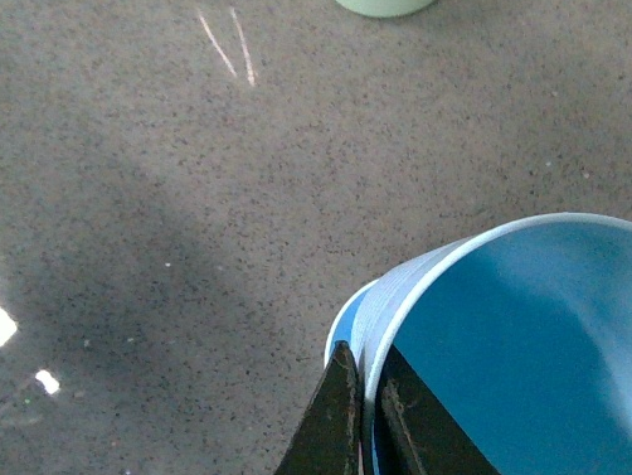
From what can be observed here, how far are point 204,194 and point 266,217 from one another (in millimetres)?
45

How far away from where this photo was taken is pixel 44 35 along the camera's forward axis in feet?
1.29

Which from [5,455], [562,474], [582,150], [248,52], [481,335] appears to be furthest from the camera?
[248,52]

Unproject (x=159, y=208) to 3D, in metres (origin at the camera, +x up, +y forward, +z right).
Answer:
(0.019, 0.328, -0.102)

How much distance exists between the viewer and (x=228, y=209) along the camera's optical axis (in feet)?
1.06

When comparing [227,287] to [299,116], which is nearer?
[227,287]

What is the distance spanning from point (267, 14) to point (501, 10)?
0.560ft

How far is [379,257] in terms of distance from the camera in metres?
0.30

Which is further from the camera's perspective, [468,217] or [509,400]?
[468,217]

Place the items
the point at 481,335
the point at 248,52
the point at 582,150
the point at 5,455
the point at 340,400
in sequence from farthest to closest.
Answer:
the point at 248,52
the point at 582,150
the point at 5,455
the point at 481,335
the point at 340,400

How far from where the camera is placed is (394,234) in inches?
11.99

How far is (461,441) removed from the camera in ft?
0.23

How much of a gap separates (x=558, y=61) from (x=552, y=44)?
1.4cm

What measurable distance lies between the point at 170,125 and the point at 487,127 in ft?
0.70

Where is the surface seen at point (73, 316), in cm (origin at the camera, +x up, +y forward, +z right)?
(-4.9, 30.8, -14.9)

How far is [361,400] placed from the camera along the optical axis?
0.280ft

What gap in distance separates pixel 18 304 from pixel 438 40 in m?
0.33

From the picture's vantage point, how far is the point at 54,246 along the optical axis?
1.072 feet

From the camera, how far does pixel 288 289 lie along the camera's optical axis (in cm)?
30.0

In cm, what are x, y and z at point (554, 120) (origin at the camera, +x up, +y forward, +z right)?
(7.5, 32.0, 15.3)

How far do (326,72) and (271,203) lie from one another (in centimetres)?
10.6

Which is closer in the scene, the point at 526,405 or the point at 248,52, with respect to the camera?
the point at 526,405

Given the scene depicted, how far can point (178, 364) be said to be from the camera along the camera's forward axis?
11.47 inches
